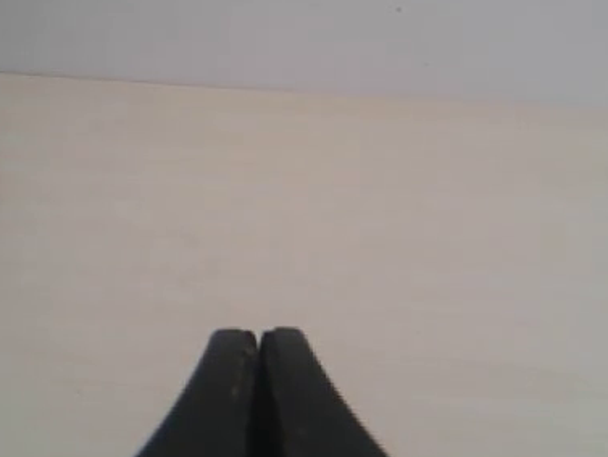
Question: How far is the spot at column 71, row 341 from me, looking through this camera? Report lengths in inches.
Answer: 16.1 inches

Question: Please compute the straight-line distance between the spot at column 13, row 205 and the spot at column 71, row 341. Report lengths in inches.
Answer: 5.6 inches

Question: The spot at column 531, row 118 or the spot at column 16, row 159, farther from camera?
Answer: the spot at column 531, row 118

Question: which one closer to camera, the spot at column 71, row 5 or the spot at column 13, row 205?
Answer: the spot at column 13, row 205

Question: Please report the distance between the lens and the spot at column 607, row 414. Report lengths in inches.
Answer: 15.6 inches

